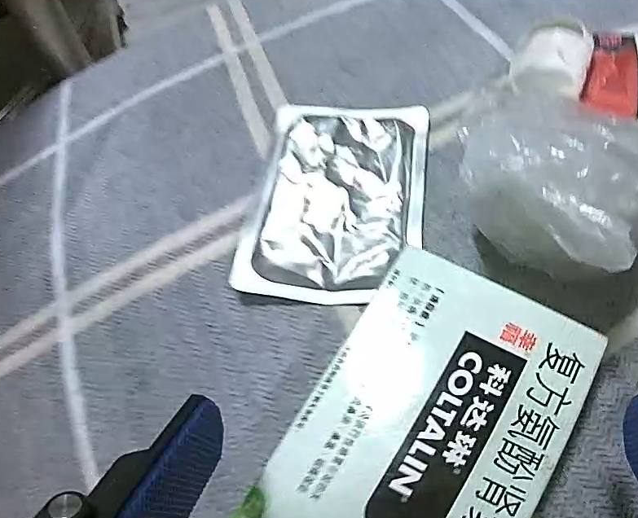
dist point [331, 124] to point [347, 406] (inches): 5.2
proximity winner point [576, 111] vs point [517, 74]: point [576, 111]
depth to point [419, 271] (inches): 6.0
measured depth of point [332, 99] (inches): 9.3
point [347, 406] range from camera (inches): 5.3
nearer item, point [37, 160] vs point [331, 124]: point [331, 124]
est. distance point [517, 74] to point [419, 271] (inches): 4.1
